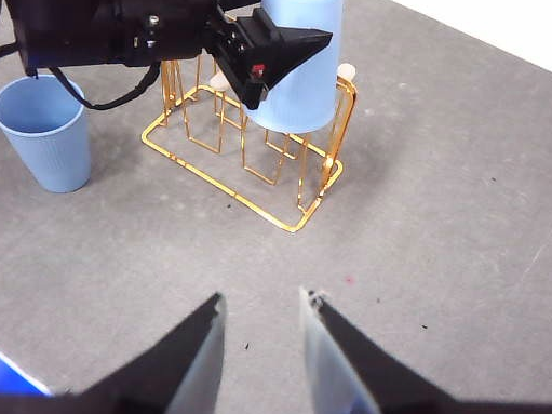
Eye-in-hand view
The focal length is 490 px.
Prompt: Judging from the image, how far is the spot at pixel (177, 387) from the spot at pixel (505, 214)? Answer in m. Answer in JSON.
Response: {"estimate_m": 0.598}

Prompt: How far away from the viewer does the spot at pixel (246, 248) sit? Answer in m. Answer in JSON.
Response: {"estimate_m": 0.527}

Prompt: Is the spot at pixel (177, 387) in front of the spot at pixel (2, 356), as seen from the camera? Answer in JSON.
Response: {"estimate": true}

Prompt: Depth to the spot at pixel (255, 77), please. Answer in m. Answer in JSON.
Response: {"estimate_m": 0.334}

